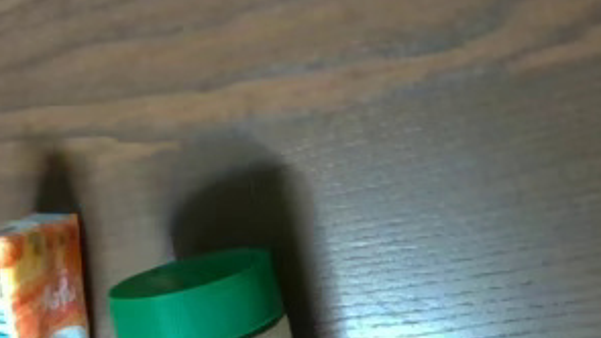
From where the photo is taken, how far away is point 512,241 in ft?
0.830

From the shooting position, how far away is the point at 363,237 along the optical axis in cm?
27.0

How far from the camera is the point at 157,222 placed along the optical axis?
0.297 metres

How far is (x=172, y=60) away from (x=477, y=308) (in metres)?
0.163

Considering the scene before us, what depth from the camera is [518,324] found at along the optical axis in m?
0.257

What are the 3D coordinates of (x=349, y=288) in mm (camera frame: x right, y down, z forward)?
(21, 50, 275)

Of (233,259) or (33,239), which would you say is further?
(33,239)

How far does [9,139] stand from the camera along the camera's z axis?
313 mm

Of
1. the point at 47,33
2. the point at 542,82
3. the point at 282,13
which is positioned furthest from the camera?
the point at 47,33

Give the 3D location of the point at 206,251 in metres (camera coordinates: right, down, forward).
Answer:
(-0.041, 0.037, 0.292)

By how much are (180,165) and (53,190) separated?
0.068 m

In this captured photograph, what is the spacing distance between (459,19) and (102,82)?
154 millimetres

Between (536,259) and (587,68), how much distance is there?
0.073 metres

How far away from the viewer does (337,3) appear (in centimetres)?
26.0

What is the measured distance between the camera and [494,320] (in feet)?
0.851

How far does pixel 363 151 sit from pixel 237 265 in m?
0.068

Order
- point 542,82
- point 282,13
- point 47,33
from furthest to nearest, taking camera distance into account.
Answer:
point 47,33 → point 282,13 → point 542,82

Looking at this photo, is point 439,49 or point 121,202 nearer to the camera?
point 439,49

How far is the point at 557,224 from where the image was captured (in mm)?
247

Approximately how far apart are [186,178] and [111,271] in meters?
0.062

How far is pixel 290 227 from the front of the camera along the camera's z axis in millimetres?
279

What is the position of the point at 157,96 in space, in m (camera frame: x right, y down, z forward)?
(-0.061, -0.031, 0.288)

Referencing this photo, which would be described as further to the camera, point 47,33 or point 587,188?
point 47,33
